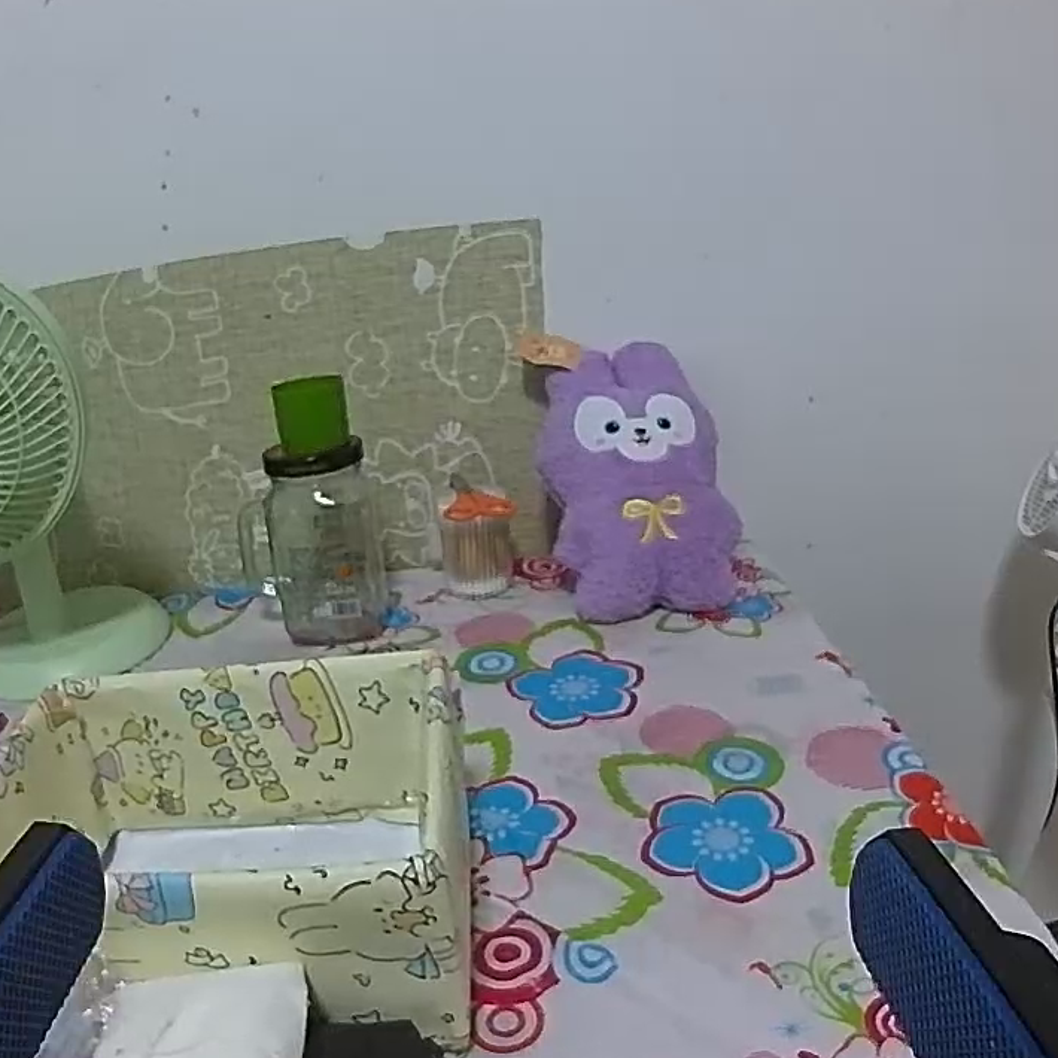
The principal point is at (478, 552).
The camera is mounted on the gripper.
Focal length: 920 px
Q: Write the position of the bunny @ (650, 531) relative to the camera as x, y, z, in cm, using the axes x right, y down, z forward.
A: [12.3, -3.1, 63.2]
